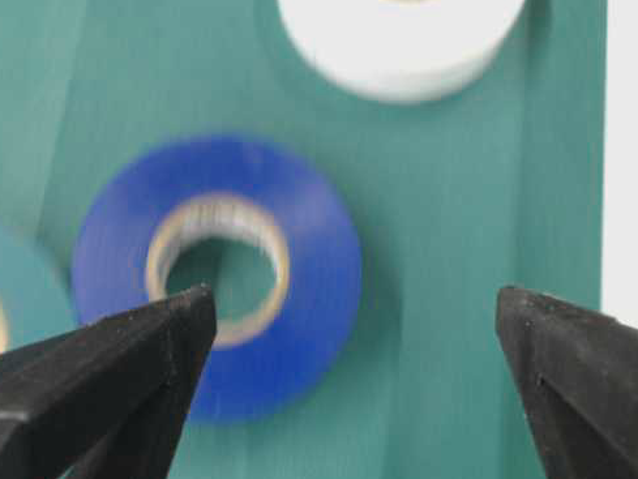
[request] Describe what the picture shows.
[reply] A blue roll of tape lies on a green surface, with a white round item above it, part of a teal roll at the left edge, and two dark gripper fingers at the bottom.
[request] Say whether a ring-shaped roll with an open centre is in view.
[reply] Yes, a ring-shaped roll with an open centre is in view.
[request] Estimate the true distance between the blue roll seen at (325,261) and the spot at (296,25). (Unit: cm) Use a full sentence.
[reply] The straight-line distance between the blue roll seen at (325,261) and the spot at (296,25) is 7.7 centimeters.
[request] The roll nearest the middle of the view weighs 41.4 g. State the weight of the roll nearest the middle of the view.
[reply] 41.4 g
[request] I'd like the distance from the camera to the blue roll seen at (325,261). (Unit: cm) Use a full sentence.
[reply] The blue roll seen at (325,261) is at a depth of 22.4 centimeters.
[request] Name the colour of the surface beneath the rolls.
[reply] Green
